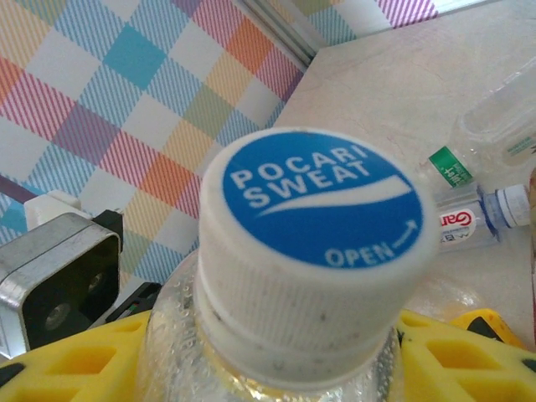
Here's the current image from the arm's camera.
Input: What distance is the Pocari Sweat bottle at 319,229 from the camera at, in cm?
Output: about 5.2 cm
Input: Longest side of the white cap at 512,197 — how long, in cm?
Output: about 3.0 cm
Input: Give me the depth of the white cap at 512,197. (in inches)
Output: about 9.9 in
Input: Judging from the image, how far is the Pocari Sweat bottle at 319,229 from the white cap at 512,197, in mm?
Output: about 271 mm
